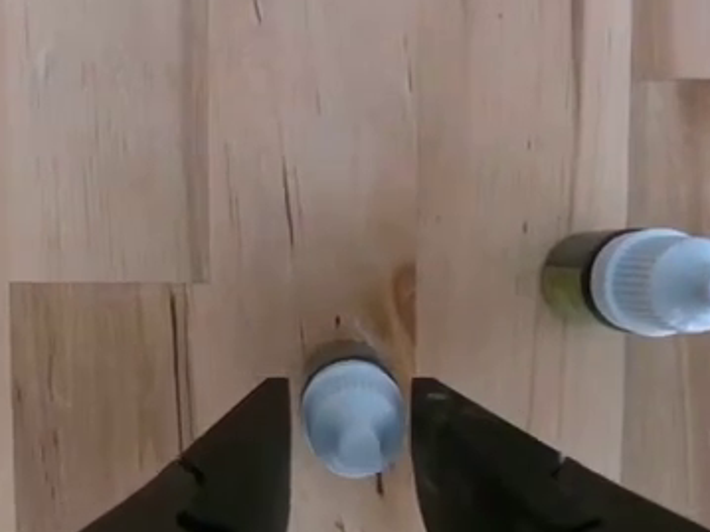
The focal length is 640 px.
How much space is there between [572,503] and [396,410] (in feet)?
0.126

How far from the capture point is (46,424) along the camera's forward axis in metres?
0.132

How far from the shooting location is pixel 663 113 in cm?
14.1

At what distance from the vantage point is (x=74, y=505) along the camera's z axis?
0.433ft

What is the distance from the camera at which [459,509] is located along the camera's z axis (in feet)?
0.265

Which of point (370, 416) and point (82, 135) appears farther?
point (82, 135)

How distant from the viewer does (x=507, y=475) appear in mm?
71

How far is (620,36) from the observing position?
0.461ft

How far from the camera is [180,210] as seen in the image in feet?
0.441

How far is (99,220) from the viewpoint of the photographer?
13.3 cm

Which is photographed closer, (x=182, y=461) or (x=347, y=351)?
(x=182, y=461)

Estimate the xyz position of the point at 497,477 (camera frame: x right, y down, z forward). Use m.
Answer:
(0.015, 0.023, 0.070)

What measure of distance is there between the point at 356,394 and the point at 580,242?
59mm

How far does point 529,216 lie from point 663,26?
0.157 feet

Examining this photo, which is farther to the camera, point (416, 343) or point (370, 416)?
point (416, 343)

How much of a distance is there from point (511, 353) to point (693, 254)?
4.7cm

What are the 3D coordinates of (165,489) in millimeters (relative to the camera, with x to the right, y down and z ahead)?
(-20, 23, 64)
